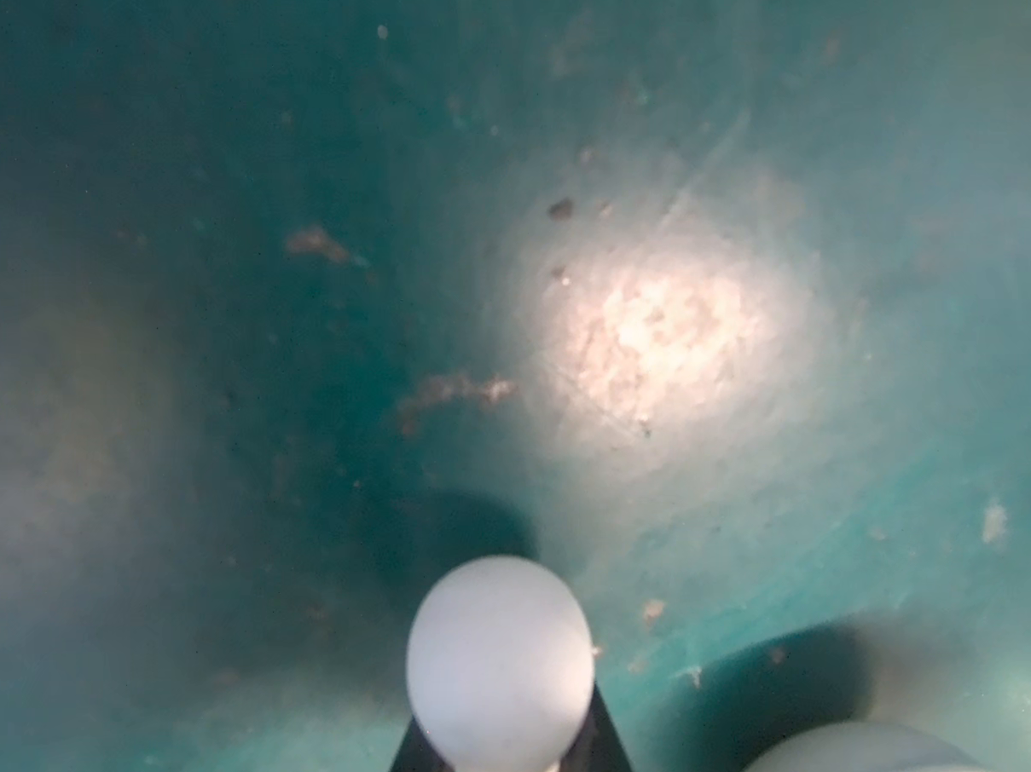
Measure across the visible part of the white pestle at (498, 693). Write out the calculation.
Actual size ~ 2.3 cm
Opposite edges: (408, 693), (592, 693)
Apparent size = 592 - 408 = 184 px
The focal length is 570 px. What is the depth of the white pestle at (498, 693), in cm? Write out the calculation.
Distance from the camera = focal length * actual size / apparent size = 570 * 2.3 / 184 = 7.1 cm
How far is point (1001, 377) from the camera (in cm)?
8.3
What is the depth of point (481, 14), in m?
0.053
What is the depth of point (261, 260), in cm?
6.0
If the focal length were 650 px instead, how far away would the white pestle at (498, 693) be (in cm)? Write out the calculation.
Distance from the camera = focal length * actual size / apparent size = 650 * 2.3 / 184 = 8.1 cm
